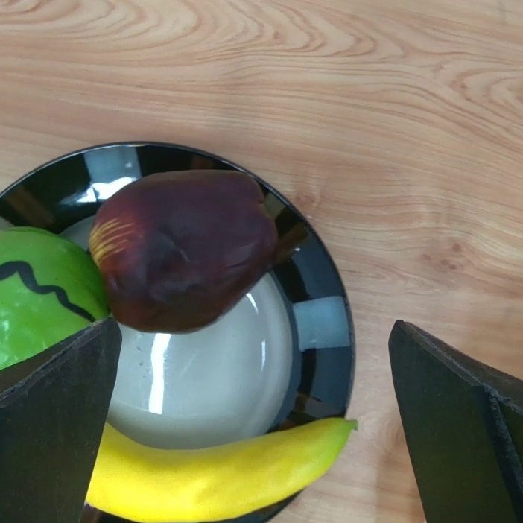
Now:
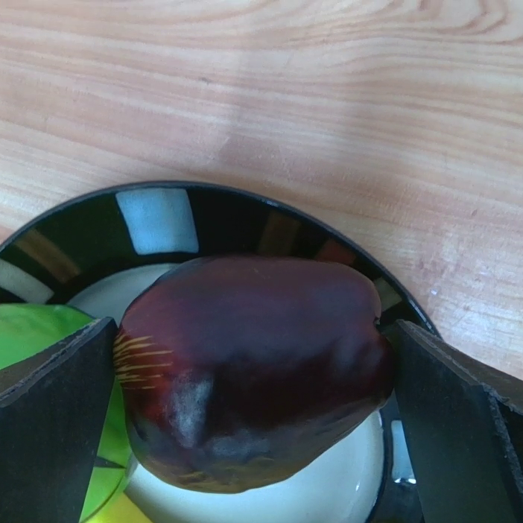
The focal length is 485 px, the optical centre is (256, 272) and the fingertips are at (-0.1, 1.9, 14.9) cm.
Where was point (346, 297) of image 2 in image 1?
[238, 184]
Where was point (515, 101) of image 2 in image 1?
[338, 89]
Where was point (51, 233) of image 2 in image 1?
[32, 188]
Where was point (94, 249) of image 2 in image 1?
[65, 200]
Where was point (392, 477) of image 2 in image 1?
[299, 348]
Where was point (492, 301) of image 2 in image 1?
[349, 218]
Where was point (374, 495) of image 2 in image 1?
[290, 364]
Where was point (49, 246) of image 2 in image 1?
[31, 199]
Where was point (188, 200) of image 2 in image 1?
[136, 155]
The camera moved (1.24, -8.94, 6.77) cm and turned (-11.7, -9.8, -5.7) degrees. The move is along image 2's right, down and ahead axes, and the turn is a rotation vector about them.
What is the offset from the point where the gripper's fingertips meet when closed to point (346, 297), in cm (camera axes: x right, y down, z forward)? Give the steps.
Same point in image 1: (238, 184)
Lens distortion: small
With the camera's turn undone = (238, 184) rotated by (11.7, 9.8, 5.7) degrees = (338, 77)
Parallax in y = 77 − 297 = -220 px
Pixels from centre = 77 − 272 = -195 px
Depth = (focal length × move down − pixels from centre × move ahead) ÷ parallax = (485 × (-8.94) − (-195) × 6.77) ÷ (-220) = (-4335.9 − (-1320.15)) ÷ (-220) = -3015.75 ÷ (-220) = 13.7 cm
Right of the camera = (x − centre x) × depth ÷ focal length = (346 − 256) × 13.7 ÷ 485 = 2.5 cm
Down from the camera = (y − centre y) × depth ÷ focal length = (297 − 272) × 13.7 ÷ 485 = 0.7 cm
Offset = (right, down, depth) − fingertips = (2.5, 0.7, 13.7) − (-0.1, 1.9, 14.9) = (2.6, -1.2, -1.2) cm
Between the fingers? maybe
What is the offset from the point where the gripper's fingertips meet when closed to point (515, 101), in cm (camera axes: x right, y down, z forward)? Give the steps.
Same point in image 1: (338, 89)
Lens distortion: small
With the camera's turn undone = (338, 89) rotated by (11.7, 9.8, 5.7) degrees = (468, -34)
Parallax in y = -34 − 101 = -135 px
Pixels from centre = -34 − 272 = -306 px
Depth = (focal length × move down − pixels from centre × move ahead) ÷ parallax = (485 × (-8.94) − (-306) × 6.77) ÷ (-135) = (-4335.9 − (-2071.62)) ÷ (-135) = -2264.28 ÷ (-135) = 16.8 cm
Right of the camera = (x − centre x) × depth ÷ focal length = (515 − 256) × 16.8 ÷ 485 = 9.0 cm
Down from the camera = (y − centre y) × depth ÷ focal length = (101 − 272) × 16.8 ÷ 485 = -5.9 cm
Offset = (right, down, depth) − fingertips = (9.0, -5.9, 16.8) − (-0.1, 1.9, 14.9) = (9.1, -7.8, 1.9) cm
Between the fingers? no
